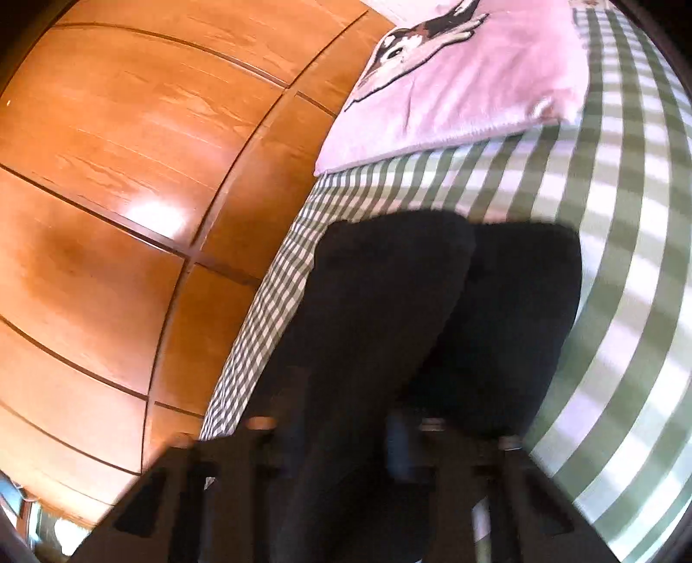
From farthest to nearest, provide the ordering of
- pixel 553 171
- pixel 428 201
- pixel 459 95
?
pixel 428 201
pixel 459 95
pixel 553 171

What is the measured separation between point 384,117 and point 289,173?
1.040ft

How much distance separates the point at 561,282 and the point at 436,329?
5.6 centimetres

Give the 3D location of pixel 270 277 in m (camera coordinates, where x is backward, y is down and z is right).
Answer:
(-0.423, -0.037, -0.118)

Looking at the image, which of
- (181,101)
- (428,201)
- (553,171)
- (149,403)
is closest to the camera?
(553,171)

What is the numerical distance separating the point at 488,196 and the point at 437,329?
0.279ft

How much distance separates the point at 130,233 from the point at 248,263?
0.257 meters

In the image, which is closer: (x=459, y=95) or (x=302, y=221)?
(x=459, y=95)

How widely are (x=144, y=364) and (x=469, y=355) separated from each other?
63.5 centimetres

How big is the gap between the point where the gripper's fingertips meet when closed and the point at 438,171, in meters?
0.157

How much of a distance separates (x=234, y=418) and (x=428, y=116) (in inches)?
16.67

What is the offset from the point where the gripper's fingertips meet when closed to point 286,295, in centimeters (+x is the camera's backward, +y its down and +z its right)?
(-20.7, -4.3, -7.4)

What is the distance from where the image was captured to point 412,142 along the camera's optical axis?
0.581ft

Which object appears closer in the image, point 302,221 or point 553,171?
point 553,171

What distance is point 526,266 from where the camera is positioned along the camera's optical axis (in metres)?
0.086

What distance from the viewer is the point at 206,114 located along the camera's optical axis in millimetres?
360

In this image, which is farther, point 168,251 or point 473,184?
point 168,251

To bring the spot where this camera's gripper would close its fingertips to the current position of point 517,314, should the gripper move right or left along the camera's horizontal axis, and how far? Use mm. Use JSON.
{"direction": "right", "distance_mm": 64}

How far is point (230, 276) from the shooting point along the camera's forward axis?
497 millimetres

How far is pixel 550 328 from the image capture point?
2.93 inches

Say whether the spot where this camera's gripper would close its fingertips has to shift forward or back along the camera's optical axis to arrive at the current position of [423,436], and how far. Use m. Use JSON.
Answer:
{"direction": "back", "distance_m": 0.056}

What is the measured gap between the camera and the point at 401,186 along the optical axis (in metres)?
0.218

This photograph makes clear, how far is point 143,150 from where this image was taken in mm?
331

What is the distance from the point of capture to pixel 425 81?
144mm

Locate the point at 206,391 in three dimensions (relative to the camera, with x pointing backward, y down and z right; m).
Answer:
(-0.554, 0.216, -0.328)

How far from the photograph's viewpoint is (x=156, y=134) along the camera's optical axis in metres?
0.331

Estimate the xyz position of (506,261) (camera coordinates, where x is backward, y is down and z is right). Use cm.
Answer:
(-9.6, -1.6, 6.7)
